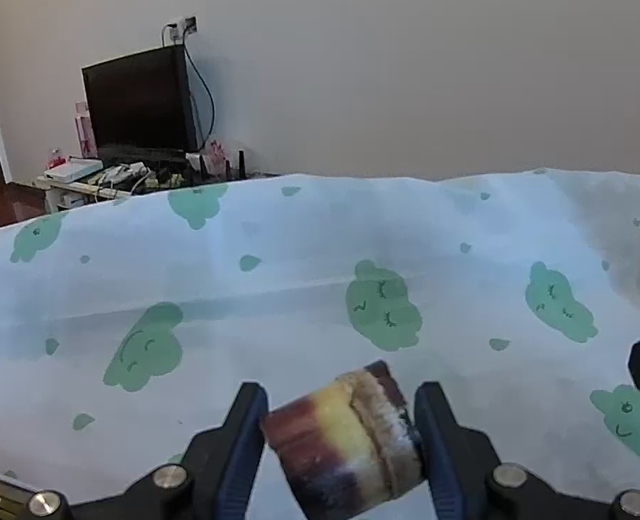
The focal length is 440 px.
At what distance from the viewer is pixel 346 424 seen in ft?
0.30

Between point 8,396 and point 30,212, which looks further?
point 30,212

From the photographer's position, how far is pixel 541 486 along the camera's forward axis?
0.07 meters

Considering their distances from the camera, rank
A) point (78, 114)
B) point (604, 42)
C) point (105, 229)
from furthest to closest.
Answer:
1. point (78, 114)
2. point (604, 42)
3. point (105, 229)

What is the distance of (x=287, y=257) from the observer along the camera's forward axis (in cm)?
27.8

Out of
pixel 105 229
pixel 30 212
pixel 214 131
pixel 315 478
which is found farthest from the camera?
pixel 30 212

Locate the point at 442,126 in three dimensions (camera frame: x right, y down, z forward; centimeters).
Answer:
(35.5, -39.4, 119.1)

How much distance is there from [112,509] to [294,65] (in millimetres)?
1471

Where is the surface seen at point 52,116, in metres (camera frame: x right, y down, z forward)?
(-1.794, -0.979, 2.381)

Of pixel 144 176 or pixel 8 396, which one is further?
pixel 144 176

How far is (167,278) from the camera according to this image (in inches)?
10.63

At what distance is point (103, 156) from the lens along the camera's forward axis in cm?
196.0

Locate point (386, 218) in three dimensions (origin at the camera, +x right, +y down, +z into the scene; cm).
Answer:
(4.4, -2.8, 28.6)

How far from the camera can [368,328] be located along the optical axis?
25.1 centimetres

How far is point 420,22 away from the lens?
108.2 centimetres

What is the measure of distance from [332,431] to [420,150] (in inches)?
49.71

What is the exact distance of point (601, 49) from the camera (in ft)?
2.77

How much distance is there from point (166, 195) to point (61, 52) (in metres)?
2.60

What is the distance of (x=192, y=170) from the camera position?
1.54m

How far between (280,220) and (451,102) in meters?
1.04

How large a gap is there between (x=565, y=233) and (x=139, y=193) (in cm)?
151.0

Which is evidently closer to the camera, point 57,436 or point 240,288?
point 57,436

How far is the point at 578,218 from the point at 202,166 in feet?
4.59
